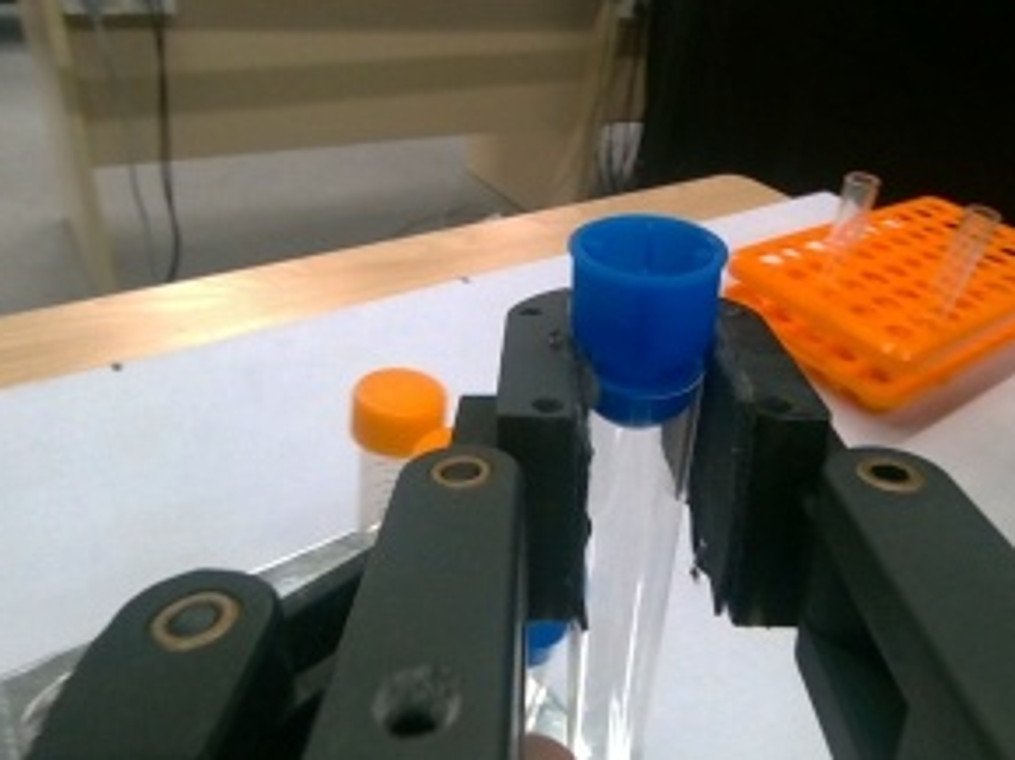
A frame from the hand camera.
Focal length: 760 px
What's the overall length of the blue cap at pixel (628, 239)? 28 millimetres
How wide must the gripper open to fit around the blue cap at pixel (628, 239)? 17 millimetres
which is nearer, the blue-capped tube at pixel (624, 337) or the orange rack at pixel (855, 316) the blue-capped tube
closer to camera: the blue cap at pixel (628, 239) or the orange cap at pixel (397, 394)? the blue cap
